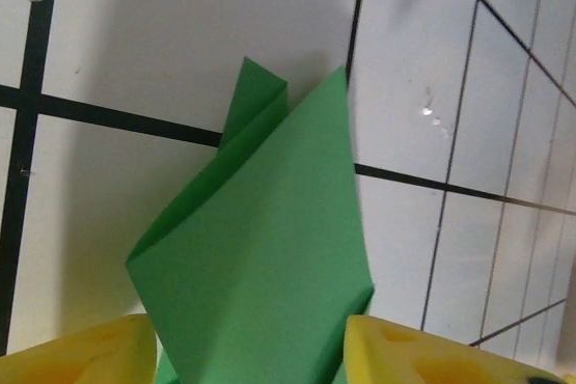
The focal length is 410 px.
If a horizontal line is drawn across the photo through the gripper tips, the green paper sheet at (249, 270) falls above it.
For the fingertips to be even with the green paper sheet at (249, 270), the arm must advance 0.8 in.
